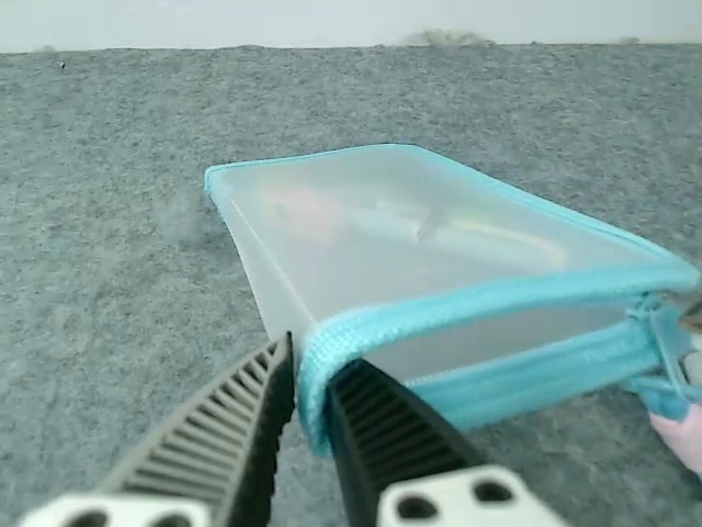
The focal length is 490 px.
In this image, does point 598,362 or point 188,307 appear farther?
point 188,307

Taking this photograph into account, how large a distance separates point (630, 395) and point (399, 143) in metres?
0.19

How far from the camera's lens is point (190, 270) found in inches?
10.03

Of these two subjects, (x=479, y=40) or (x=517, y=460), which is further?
(x=479, y=40)

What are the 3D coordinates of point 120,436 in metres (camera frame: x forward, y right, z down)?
(0.201, -0.093, 0.069)

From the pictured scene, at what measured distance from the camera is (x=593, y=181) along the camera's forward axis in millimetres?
283

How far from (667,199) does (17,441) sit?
33.4 cm

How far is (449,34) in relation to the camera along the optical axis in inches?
14.96

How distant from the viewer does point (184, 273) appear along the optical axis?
25.3cm

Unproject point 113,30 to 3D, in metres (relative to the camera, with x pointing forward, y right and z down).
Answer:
(0.387, -0.184, -0.183)

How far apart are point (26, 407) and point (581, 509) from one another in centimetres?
22.4

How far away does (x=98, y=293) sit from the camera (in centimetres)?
24.7

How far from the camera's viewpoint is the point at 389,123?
327 mm

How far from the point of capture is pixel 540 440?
0.638 ft

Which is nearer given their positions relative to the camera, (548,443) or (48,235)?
(548,443)

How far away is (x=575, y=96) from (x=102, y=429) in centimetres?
33.8

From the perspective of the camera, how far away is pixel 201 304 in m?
0.24
